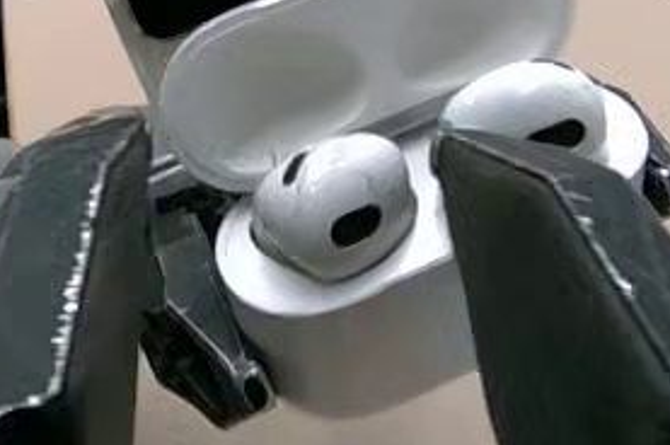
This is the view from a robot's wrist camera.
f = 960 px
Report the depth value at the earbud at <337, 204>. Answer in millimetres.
About 115 mm

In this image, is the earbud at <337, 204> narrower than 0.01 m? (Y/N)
N

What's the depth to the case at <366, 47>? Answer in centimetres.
About 14.0 cm

